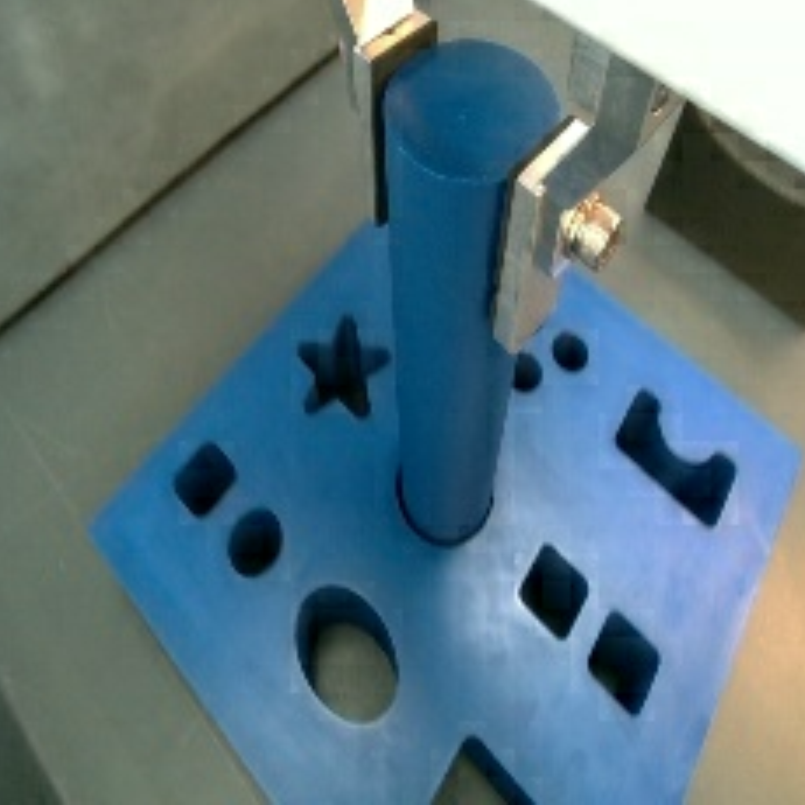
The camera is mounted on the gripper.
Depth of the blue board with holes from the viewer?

Roughly 21.2 cm from the viewpoint.

